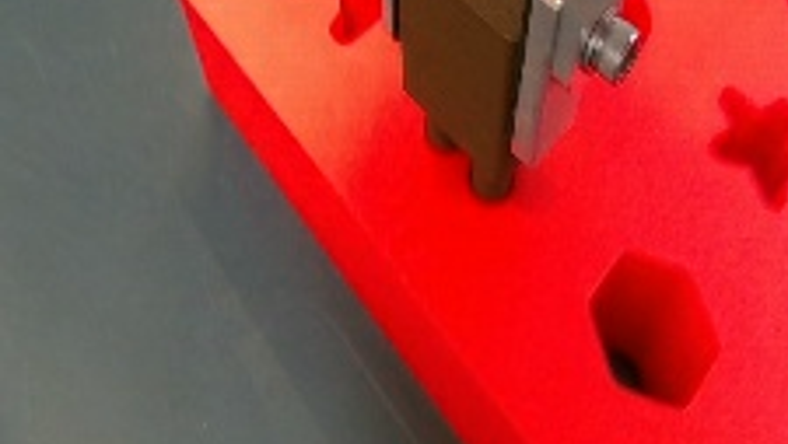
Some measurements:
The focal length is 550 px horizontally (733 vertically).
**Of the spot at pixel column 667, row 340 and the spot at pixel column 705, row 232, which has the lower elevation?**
the spot at pixel column 667, row 340

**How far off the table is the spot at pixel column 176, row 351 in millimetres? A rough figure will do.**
~0 mm

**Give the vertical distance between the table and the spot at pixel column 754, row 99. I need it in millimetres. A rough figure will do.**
~50 mm

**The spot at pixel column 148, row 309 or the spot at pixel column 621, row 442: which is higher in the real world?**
the spot at pixel column 621, row 442

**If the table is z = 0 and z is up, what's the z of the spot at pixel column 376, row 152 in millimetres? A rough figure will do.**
~49 mm

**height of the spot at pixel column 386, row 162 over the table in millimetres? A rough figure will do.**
~50 mm

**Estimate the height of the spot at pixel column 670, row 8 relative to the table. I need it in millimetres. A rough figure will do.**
~50 mm

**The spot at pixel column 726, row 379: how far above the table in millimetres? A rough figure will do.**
~50 mm

